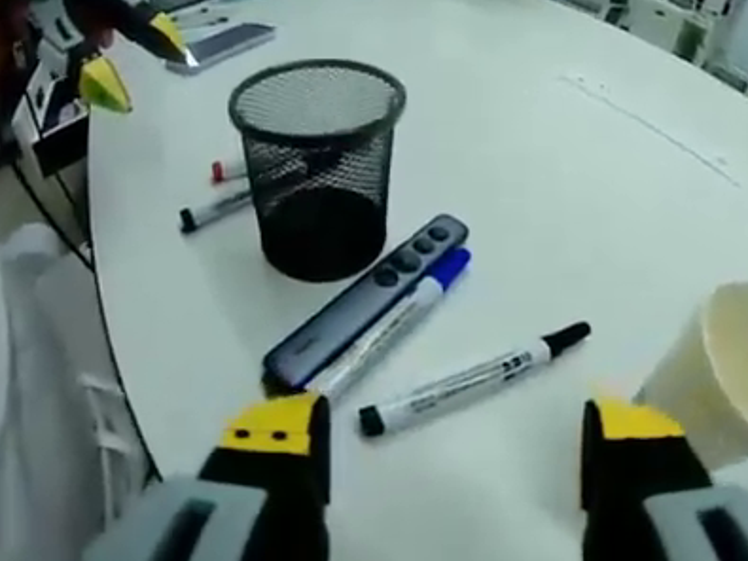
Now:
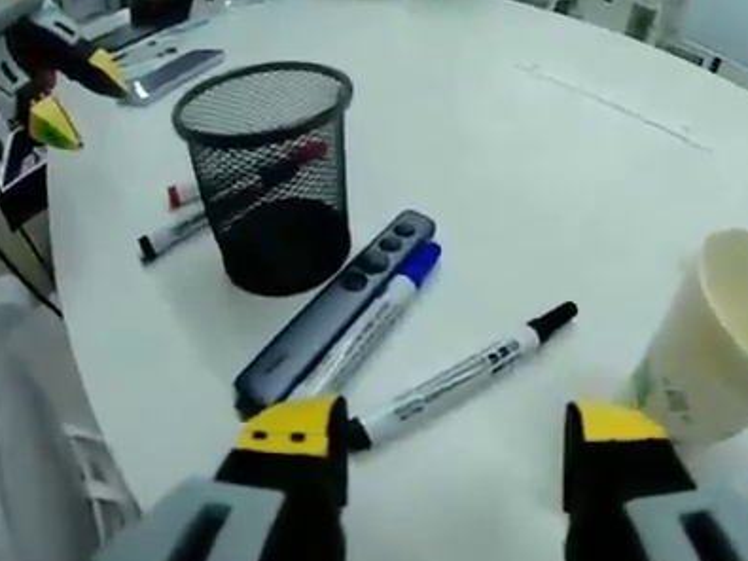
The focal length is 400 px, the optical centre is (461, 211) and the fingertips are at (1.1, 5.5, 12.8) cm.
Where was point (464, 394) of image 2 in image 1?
[476, 396]
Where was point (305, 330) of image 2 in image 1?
[336, 318]
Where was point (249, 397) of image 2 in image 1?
[275, 375]
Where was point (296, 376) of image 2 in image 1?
[322, 360]
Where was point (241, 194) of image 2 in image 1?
[285, 177]
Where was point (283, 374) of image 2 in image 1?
[310, 357]
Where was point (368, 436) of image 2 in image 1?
[383, 424]
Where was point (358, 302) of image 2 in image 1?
[388, 298]
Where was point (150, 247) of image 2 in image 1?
[191, 219]
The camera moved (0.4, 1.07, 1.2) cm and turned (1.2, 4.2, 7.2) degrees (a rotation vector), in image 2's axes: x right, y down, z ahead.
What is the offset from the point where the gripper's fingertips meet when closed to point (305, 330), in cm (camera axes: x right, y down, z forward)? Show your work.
Match in image 1: (336, 318)
Lens distortion: too large to triangulate
Estimated depth ≈ 17.1 cm
Right of the camera ≈ -7.3 cm
Down from the camera ≈ 5.6 cm
Offset = (right, down, depth) - fingertips = (-7.3, 5.6, 17.1) - (1.1, 5.5, 12.8) = (-8.4, 0.1, 4.3) cm
Would closing now pinch that exact spot? no
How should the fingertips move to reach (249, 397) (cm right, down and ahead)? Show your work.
Match in image 1: (275, 375)
Lens distortion: too large to triangulate
Estimated depth ≈ 14.0 cm
Right of the camera ≈ -9.1 cm
Down from the camera ≈ 7.9 cm
Offset = (right, down, depth) - fingertips = (-9.1, 7.9, 14.0) - (1.1, 5.5, 12.8) = (-10.2, 2.4, 1.2) cm
Would closing now pinch that exact spot? no
